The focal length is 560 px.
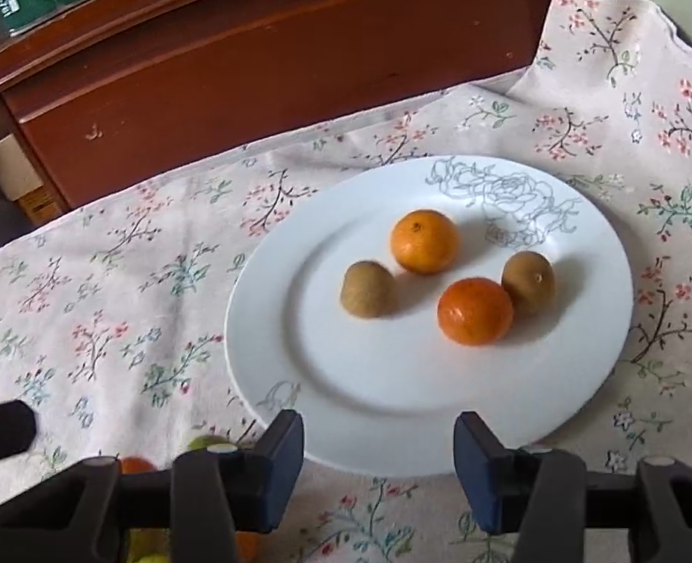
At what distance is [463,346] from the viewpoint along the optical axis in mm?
249

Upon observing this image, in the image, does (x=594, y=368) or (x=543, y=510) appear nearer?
(x=543, y=510)

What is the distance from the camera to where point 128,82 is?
37.1 centimetres

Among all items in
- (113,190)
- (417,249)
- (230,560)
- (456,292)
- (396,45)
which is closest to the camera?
(230,560)

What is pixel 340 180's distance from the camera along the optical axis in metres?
0.365

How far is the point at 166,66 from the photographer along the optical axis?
36.6cm

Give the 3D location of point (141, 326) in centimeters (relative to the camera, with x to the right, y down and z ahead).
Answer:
(-12.6, 2.7, 33.2)

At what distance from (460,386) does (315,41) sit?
255mm

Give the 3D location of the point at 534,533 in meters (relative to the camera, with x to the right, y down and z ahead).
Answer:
(0.025, 0.033, 0.066)

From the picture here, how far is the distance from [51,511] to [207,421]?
0.682 feet

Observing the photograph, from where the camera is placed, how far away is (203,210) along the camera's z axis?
39.3cm

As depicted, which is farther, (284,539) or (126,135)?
(126,135)

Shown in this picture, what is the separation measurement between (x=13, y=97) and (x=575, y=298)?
1.357ft

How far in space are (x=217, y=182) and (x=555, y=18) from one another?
10.40 inches

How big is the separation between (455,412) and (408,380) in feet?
0.097

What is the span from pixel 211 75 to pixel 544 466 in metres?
0.364

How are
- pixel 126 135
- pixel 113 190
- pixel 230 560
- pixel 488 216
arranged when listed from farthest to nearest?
pixel 113 190, pixel 126 135, pixel 488 216, pixel 230 560

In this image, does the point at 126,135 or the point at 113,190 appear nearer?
the point at 126,135

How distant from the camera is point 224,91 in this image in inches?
15.24

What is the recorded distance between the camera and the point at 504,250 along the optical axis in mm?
289

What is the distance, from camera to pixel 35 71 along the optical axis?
0.342 m

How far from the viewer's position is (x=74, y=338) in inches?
13.79

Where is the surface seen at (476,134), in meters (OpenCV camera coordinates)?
(0.087, -0.100, 0.367)
